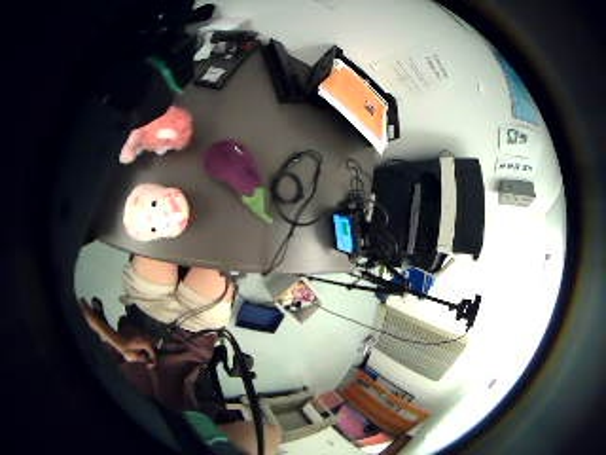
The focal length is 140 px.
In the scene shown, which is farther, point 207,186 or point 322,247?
point 322,247

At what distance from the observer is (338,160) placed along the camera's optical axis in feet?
1.497

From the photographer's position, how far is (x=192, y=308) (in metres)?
0.319

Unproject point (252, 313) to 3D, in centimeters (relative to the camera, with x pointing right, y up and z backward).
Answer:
(-47.6, -82.4, -105.2)

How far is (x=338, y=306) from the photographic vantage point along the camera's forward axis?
1.471 m

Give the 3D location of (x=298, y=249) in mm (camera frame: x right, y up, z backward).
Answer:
(-27, -87, -407)

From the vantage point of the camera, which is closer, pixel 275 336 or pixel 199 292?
pixel 199 292

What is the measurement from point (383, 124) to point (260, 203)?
531 mm

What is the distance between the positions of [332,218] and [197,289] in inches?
19.37

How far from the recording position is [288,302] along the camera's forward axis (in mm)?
1102

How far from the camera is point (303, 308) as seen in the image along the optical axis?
47.29 inches

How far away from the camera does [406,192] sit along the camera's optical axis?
2.318 ft

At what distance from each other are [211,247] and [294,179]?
273 millimetres

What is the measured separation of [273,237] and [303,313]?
1.121 m

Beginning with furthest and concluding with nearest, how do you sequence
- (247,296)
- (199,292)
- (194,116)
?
(247,296) → (199,292) → (194,116)

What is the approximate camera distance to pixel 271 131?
343 mm

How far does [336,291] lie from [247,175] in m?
1.536

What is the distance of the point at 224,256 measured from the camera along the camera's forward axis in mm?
306

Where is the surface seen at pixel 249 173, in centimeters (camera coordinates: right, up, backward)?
(-11.5, 9.0, -26.1)

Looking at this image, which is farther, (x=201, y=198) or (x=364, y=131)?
(x=364, y=131)

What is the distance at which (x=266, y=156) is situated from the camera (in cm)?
34.2

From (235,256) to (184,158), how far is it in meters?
0.267

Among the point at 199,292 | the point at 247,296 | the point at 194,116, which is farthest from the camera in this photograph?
the point at 247,296
